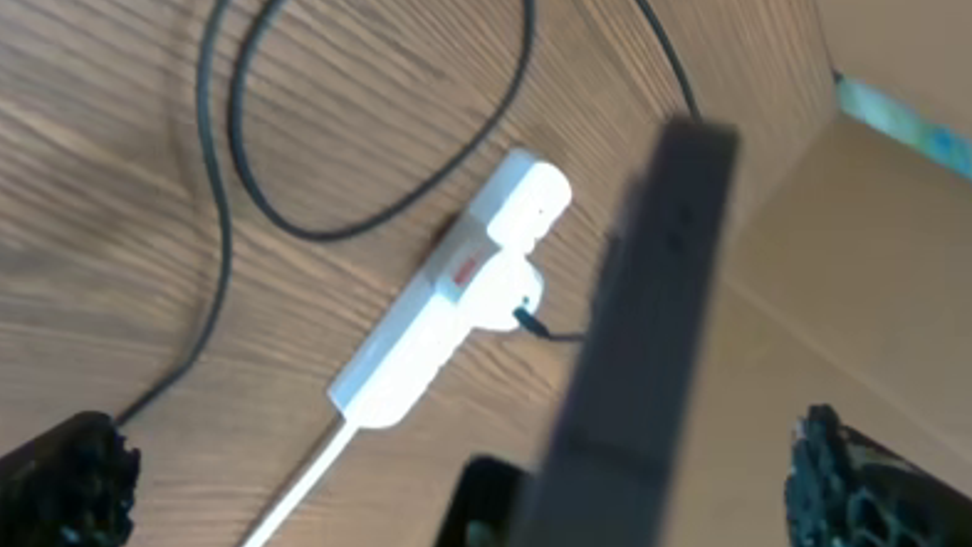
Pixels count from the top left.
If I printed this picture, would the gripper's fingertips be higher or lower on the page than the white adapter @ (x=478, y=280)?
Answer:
Lower
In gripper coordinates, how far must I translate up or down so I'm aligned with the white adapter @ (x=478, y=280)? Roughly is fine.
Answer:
Down 0.19 m
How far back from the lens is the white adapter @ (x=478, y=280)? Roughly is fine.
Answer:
Approximately 0.47 m
